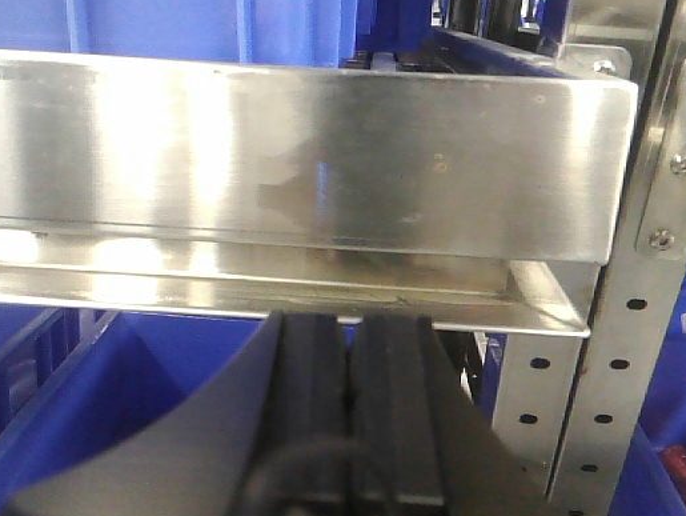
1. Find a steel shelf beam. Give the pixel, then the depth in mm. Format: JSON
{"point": [271, 155], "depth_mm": 240}
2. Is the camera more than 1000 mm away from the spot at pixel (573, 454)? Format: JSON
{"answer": false}
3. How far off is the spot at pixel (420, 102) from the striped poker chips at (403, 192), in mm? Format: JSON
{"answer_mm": null}
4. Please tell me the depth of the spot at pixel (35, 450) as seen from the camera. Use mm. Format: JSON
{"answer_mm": 685}
